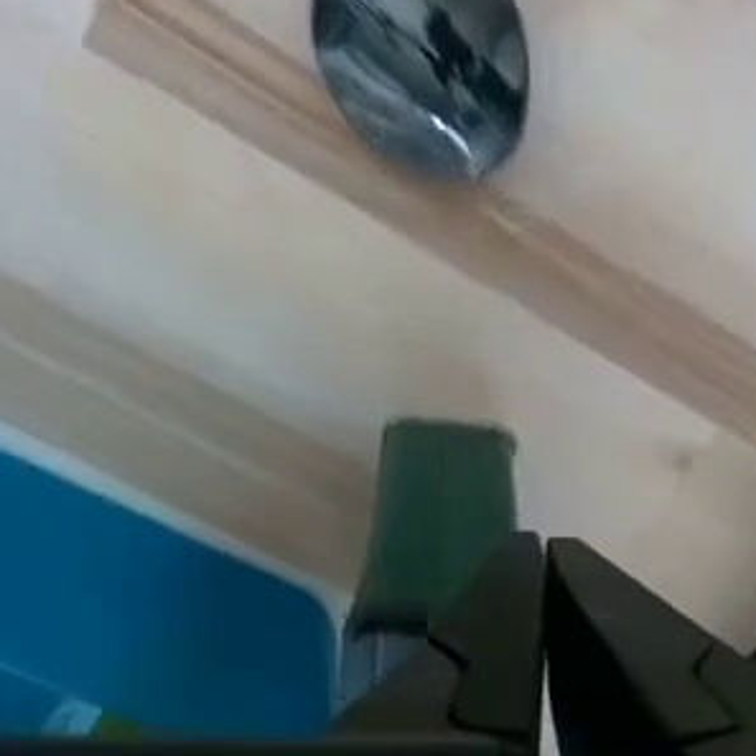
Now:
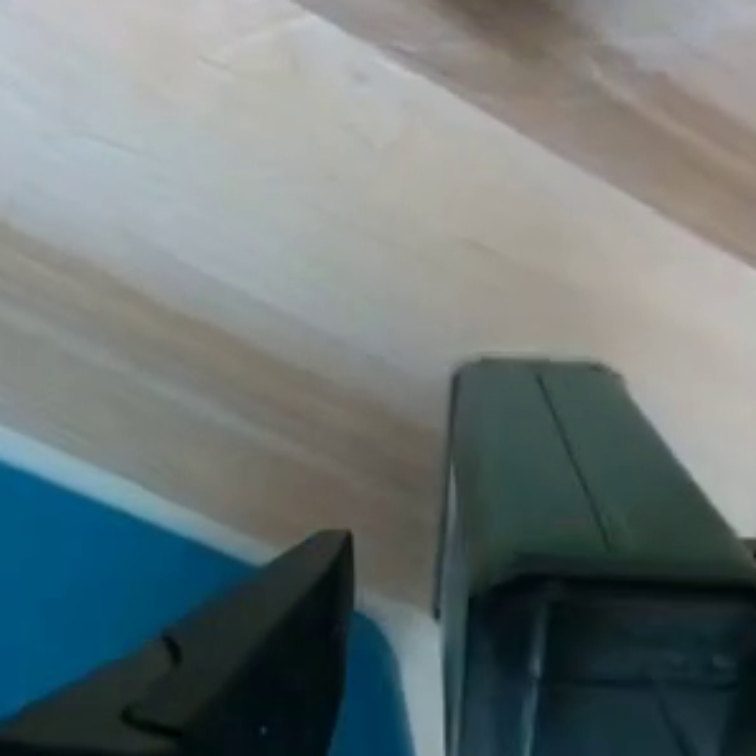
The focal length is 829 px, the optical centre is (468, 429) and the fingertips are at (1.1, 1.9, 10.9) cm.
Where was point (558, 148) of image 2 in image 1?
[466, 269]
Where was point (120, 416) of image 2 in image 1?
[132, 441]
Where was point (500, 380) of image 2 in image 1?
[413, 442]
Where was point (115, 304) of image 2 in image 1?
[127, 360]
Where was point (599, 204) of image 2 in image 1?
[497, 311]
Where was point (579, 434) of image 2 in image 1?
[454, 493]
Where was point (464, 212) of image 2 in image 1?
[396, 312]
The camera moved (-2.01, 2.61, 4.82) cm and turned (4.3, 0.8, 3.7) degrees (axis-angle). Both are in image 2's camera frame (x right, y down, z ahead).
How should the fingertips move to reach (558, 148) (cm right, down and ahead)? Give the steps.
Same point in image 1: (466, 269)
Lens distortion: small
Without the rotation = (466, 269) rotated by (-4.3, -0.8, -3.7) degrees = (446, 333)
Disparity in y = 333 - 148 = 185 px
Pixels from centre = 333 - 429 = -96 px
Depth = (focal length · move down - pixels from centre · move ahead) / disparity = (829 · 2.61 - (-96) · 4.82) / 185 = (2163.69 - (-462.72)) / 185 = 2626.41 / 185 = 14.2 cm
Right of the camera = (x - centre x) · depth / focal length = (558 - 468) · 14.2 / 829 = 1.5 cm
Down from the camera = (y - centre y) · depth / focal length = (148 - 429) · 14.2 / 829 = -4.8 cm
From the fingertips = (right, down, depth) - fingertips = (1.5, -4.8, 14.2) - (1.1, 1.9, 10.9) = (0.4, -6.7, 3.3) cm
Is that point where the fingertips would close? no
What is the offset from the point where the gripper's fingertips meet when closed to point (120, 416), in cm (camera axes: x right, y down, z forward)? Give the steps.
Same point in image 1: (132, 441)
Lens distortion: small
Without the rotation = (132, 441) rotated by (-4.3, -0.8, -3.7) degrees = (120, 526)
Disparity in y = 526 - 416 = 110 px
Pixels from centre = 526 - 429 = 97 px
Depth = (focal length · move down - pixels from centre · move ahead) / disparity = (829 · 2.61 - 97 · 4.82) / 110 = (2163.69 - 467.54) / 110 = 1696.15 / 110 = 15.4 cm
Right of the camera = (x - centre x) · depth / focal length = (120 - 468) · 15.4 / 829 = -6.5 cm
Down from the camera = (y - centre y) · depth / focal length = (416 - 429) · 15.4 / 829 = -0.2 cm
From the fingertips = (right, down, depth) - fingertips = (-6.5, -0.2, 15.4) - (1.1, 1.9, 10.9) = (-7.6, -2.1, 4.5) cm
Is that point where the fingertips would close? no
